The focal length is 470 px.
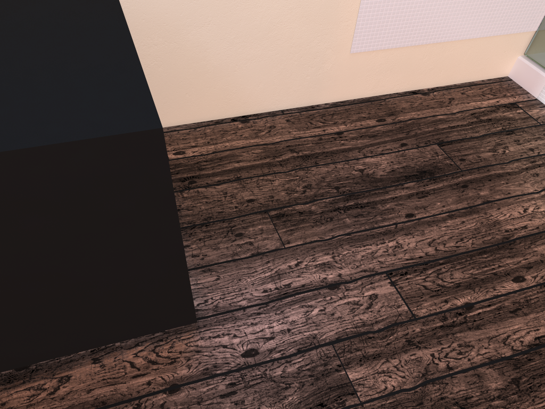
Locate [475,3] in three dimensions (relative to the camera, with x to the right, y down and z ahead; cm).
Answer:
(96, -103, 222)

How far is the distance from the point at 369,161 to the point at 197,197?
0.78 m

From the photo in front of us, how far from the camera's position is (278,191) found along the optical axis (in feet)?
6.33

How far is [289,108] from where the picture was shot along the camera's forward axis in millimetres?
2352

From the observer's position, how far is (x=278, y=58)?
6.93ft

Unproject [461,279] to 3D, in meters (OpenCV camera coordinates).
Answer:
(0.67, 0.20, 1.67)

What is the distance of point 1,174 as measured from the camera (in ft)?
2.70

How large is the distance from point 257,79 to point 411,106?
827mm

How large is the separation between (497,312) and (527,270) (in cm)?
24

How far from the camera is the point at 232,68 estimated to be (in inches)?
81.7

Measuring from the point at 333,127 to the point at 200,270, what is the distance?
1035 mm

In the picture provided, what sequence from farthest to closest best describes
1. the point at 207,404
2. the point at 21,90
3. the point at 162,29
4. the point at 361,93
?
1. the point at 361,93
2. the point at 162,29
3. the point at 207,404
4. the point at 21,90

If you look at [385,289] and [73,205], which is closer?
[73,205]

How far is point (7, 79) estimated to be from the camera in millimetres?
941

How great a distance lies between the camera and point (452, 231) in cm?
182

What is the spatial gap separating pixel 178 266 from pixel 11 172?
491 mm

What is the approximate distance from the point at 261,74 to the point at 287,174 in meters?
0.50

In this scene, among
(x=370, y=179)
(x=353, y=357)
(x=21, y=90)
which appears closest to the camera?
(x=21, y=90)

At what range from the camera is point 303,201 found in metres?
1.90

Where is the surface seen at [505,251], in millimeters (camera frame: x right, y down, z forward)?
(874, 106, 1766)

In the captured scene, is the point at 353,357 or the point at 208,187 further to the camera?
the point at 208,187

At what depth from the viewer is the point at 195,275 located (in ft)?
5.34

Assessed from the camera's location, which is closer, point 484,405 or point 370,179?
point 484,405
